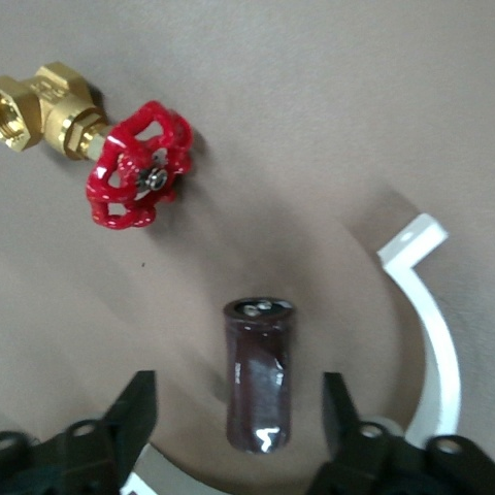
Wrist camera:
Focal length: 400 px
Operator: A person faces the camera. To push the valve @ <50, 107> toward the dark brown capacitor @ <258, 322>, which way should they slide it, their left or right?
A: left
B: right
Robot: A
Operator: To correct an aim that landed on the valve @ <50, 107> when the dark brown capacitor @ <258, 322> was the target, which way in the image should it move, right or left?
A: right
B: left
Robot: A
